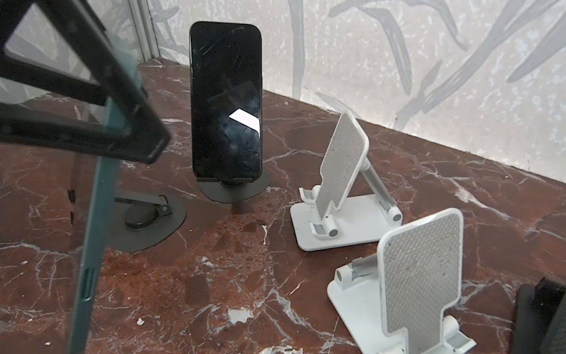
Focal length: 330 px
Euclidean the spot at (328, 87)–the spot at (440, 341) (cm) = 46.4
farther item, the spot at (374, 323) vs the spot at (217, 118) = spot at (217, 118)
depth reading for the spot at (440, 341) (cm) = 21.2
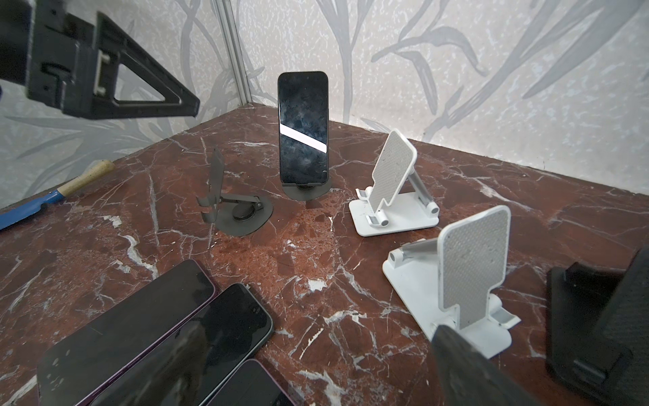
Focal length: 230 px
Euclidean the spot at (331, 153)–the spot at (371, 379) (cm) = 35.8
farther item, the spot at (488, 279) vs the spot at (331, 153) = spot at (331, 153)
depth reading for the spot at (403, 94) (cm) = 48.6
